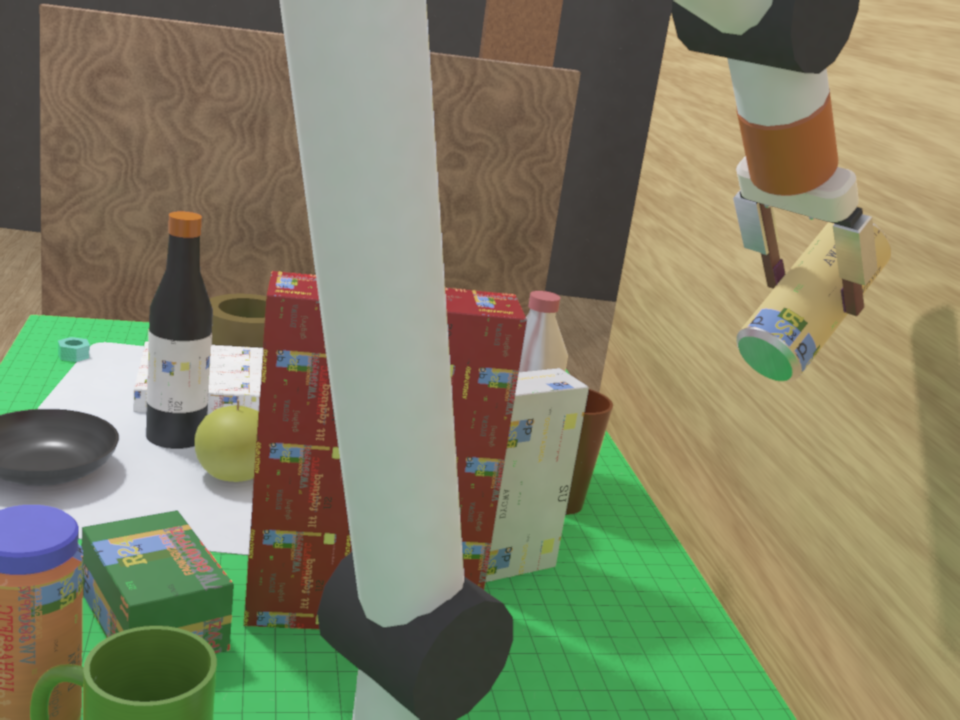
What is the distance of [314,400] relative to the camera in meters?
0.77

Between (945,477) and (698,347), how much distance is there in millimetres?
465

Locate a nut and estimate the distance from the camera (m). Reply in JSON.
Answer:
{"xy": [73, 349], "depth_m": 1.243}

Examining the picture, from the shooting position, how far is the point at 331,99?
0.42 meters

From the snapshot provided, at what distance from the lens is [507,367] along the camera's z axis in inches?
30.50

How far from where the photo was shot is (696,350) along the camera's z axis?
48.88 inches

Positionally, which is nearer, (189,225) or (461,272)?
(189,225)

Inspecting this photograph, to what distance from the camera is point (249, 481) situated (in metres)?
1.04

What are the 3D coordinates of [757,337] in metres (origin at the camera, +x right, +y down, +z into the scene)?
(0.196, -0.016, 0.766)

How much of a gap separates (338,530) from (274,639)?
0.10 m

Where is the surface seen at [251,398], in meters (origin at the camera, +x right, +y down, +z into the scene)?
(-0.245, 0.041, 1.166)

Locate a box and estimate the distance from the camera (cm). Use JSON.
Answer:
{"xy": [155, 578], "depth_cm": 77.1}

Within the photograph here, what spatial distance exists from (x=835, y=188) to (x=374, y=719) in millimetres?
429

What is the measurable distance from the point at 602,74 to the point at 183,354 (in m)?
2.93

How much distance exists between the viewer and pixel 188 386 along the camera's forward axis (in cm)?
106.2

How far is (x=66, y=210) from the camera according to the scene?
1459 millimetres

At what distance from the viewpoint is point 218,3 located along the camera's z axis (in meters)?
3.59

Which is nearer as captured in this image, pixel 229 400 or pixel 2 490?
pixel 2 490

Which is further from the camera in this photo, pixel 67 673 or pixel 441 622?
pixel 67 673
